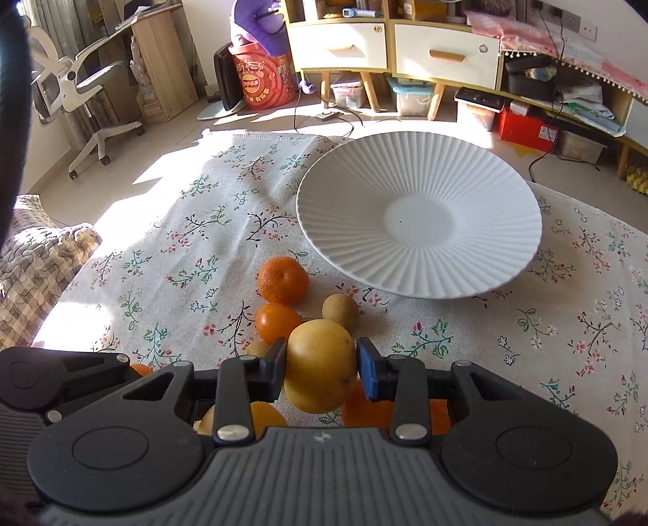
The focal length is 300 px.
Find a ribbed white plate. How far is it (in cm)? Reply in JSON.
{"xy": [415, 214], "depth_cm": 26.3}
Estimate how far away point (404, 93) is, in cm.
94.7
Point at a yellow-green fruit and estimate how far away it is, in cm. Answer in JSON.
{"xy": [320, 366], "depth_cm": 11.7}
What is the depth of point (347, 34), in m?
0.796
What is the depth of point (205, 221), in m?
0.293
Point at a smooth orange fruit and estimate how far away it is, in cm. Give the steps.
Pixel: (282, 280)
Endpoints: (257, 276), (308, 283)
Size in pixels = sqrt((308 - 257)^2 + (283 - 276)^2) = 51 px
Physical size ≈ 3.7 cm
Depth = focal length * physical size / size in pixels = 300 * 3.7 / 51 = 21.8 cm
